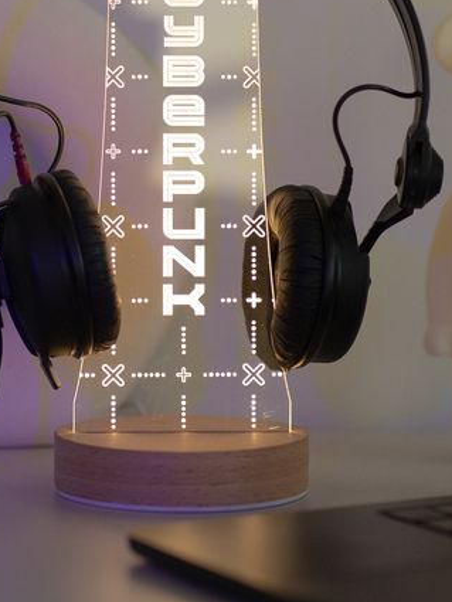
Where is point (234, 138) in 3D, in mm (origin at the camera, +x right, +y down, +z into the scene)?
(5, -95, 843)

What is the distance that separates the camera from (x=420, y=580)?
0.55m

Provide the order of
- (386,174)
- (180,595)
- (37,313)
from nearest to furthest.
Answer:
(180,595)
(37,313)
(386,174)

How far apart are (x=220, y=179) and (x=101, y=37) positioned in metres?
0.20

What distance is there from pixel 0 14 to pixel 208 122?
22cm

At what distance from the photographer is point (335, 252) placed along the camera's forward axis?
2.52 feet

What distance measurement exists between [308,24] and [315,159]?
10 cm

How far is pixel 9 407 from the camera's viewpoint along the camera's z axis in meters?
0.97

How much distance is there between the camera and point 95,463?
0.79 m

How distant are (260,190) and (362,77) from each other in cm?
30

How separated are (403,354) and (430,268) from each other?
0.18 metres

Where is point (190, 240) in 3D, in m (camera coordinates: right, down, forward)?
(-0.02, -0.03, 0.83)

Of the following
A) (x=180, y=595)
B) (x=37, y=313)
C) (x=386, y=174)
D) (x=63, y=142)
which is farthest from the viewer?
(x=386, y=174)

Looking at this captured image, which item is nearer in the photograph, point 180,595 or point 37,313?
point 180,595

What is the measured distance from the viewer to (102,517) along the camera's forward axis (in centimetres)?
77

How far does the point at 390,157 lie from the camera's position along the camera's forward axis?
1120mm

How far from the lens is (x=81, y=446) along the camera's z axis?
0.80 metres

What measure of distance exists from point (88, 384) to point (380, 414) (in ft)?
1.17

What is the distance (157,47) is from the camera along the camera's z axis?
836mm

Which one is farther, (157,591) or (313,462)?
(313,462)

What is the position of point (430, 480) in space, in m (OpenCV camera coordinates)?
(0.12, 0.11, 0.89)

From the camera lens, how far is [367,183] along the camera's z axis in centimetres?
112

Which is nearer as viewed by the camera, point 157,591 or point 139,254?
point 157,591
